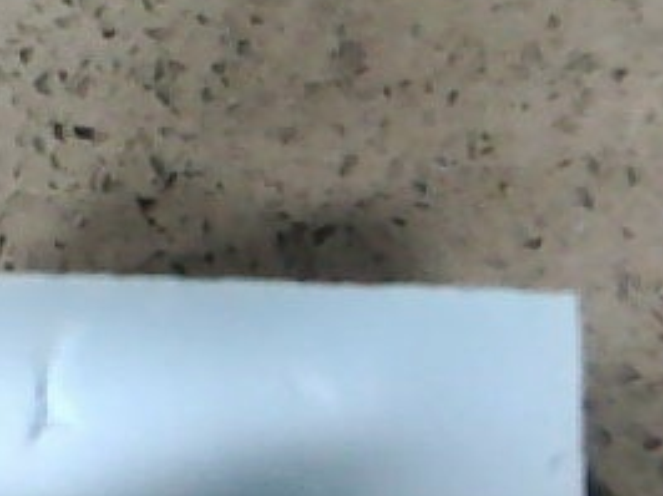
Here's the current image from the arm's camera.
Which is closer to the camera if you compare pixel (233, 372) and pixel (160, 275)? Pixel (233, 372) is nearer.
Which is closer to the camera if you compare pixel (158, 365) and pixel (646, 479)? Pixel (158, 365) is nearer.
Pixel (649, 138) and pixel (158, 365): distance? It's about 90 mm.
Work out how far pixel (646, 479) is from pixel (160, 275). Estimated: 66 mm.
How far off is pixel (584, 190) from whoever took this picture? About 160 mm.
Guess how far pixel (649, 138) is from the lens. Roughly 162 mm.
